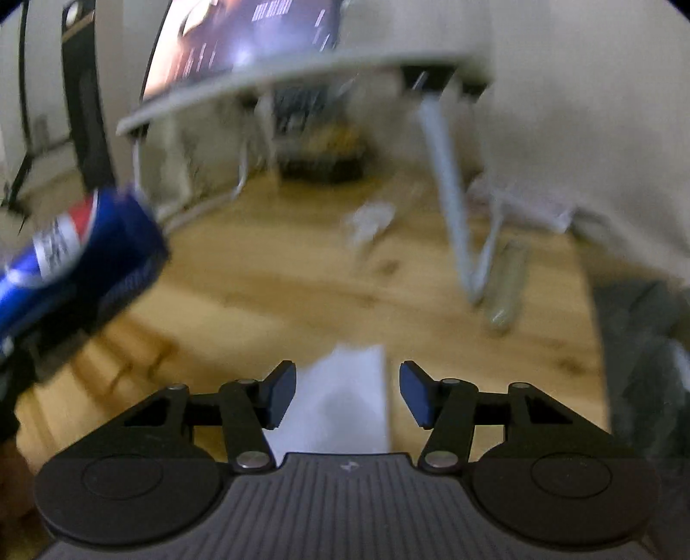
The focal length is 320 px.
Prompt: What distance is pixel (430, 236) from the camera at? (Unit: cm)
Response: approx. 38.5 centimeters

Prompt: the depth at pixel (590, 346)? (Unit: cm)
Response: approx. 20.6 centimeters

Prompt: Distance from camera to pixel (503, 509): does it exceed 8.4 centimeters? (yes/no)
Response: no

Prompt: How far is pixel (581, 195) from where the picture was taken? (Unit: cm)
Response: approx. 41.1 centimeters

